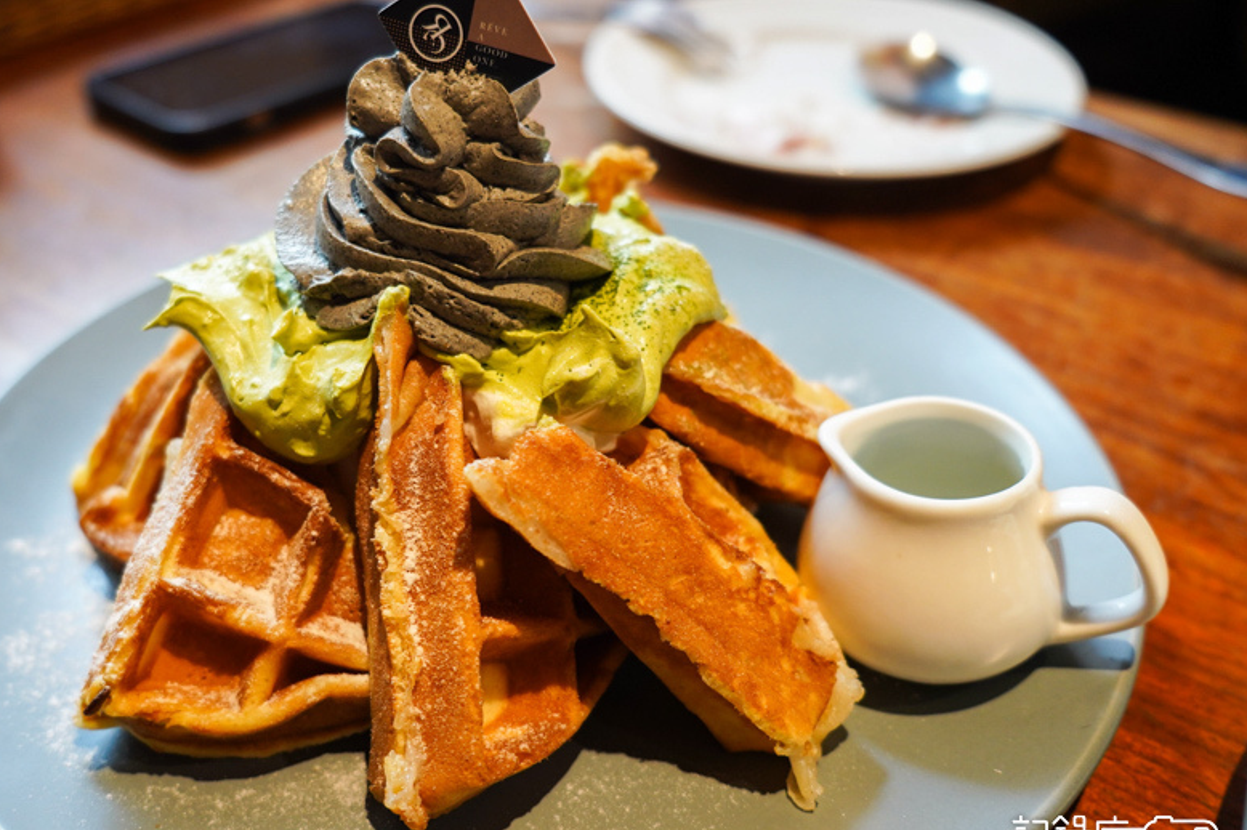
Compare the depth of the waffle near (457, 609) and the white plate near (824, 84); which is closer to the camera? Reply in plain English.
It looks like the waffle is nearer.
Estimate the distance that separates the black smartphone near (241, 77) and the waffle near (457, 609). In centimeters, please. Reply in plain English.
32 cm
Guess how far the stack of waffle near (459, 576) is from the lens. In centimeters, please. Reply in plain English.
It's roughly 30 cm from the lens.
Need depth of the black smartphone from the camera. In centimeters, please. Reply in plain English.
The depth is 57 cm.
